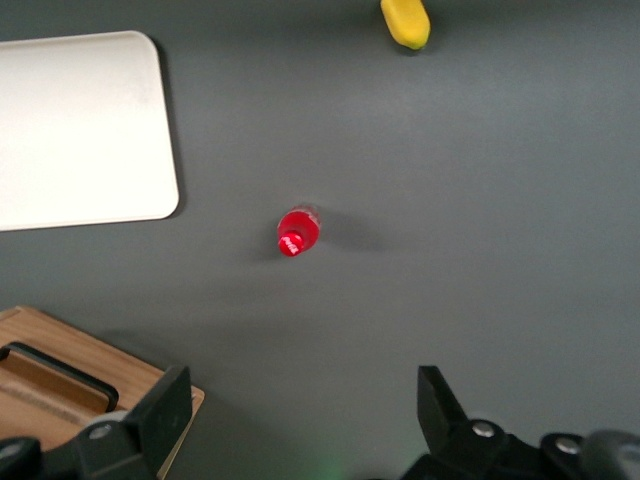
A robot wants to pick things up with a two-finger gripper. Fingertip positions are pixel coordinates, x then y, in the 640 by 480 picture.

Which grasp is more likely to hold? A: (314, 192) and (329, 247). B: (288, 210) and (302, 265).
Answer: B

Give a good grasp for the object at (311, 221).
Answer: [[262, 238], [324, 229]]

